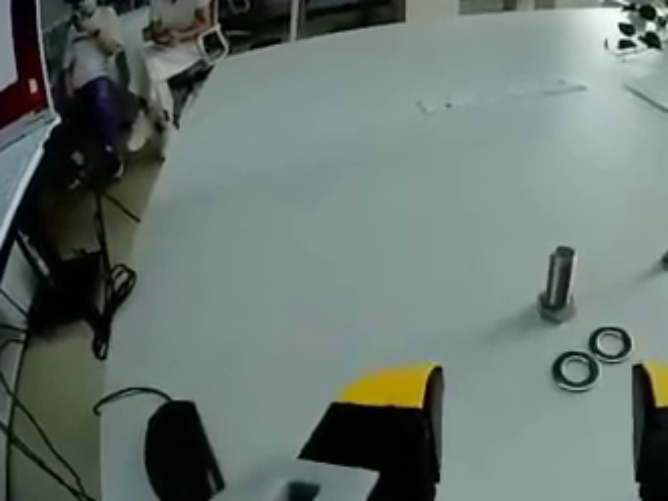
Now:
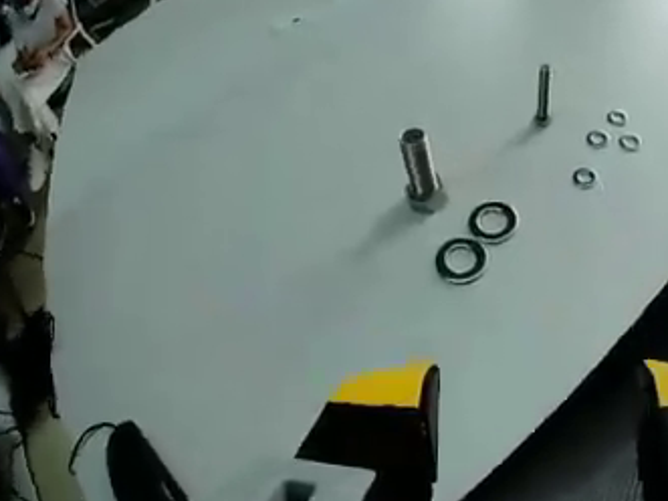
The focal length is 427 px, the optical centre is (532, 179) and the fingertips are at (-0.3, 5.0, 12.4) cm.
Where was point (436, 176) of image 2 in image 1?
[571, 292]
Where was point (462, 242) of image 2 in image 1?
[580, 356]
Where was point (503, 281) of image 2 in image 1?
[610, 398]
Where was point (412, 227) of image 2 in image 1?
[537, 331]
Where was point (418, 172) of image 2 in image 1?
[557, 285]
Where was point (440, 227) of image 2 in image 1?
[563, 337]
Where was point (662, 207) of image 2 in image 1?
out of view
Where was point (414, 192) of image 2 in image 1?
[547, 301]
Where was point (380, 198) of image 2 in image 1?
[508, 298]
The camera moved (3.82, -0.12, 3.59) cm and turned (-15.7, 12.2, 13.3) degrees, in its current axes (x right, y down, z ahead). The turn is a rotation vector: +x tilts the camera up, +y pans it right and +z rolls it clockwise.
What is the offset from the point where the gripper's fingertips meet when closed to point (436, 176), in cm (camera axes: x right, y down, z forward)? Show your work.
Same point in image 1: (571, 292)
Lens distortion: small
With the camera's turn undone = (571, 292) rotated by (15.7, -12.2, -13.3) degrees = (491, 172)
Disparity in x = 491 - 436 = 55 px
Pixels from centre = 491 - 532 = -41 px
Depth = (focal length * move right - pixels from centre * move ahead) / disparity = (427 * 3.82 - (-41) * 3.59) / 55 = (1631.14 - (-147.19)) / 55 = 1778.33 / 55 = 32.3 cm
Right of the camera = (x - centre x) * depth / focal length = (436 - 532) * 32.3 / 427 = -7.3 cm
Down from the camera = (y - centre y) * depth / focal length = (176 - 179) * 32.3 / 427 = -0.2 cm
Offset = (right, down, depth) - fingertips = (-7.3, -0.2, 32.3) - (-0.3, 5.0, 12.4) = (-7.0, -5.2, 19.9) cm
Between the fingers? no
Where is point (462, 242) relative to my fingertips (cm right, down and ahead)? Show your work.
Same point in image 1: (580, 356)
Lens distortion: too large to triangulate
Depth: about 30.3 cm
Right of the camera = (x - centre x) * depth / focal length = (462 - 532) * 30.3 / 427 = -5.0 cm
Down from the camera = (y - centre y) * depth / focal length = (242 - 179) * 30.3 / 427 = 4.5 cm
Offset = (right, down, depth) - fingertips = (-5.0, 4.5, 30.3) - (-0.3, 5.0, 12.4) = (-4.7, -0.5, 17.9) cm
Between the fingers? no
